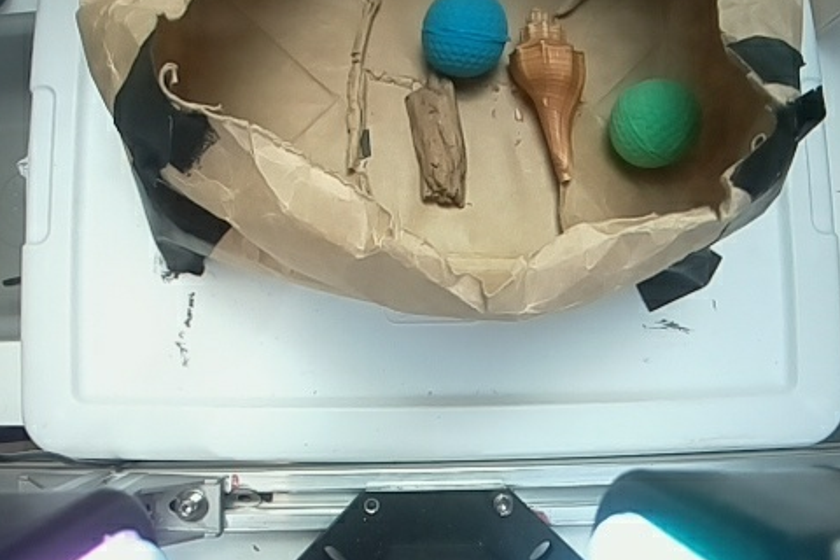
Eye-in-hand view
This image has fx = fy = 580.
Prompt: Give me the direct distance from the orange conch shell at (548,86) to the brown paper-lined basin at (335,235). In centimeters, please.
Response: 16.4

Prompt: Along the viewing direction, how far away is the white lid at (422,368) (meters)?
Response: 0.286

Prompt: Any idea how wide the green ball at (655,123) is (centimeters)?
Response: 3.9

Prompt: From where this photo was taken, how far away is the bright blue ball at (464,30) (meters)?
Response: 0.261

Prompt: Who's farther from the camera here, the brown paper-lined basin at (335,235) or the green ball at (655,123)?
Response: green ball

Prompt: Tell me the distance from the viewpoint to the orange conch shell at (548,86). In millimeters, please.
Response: 270

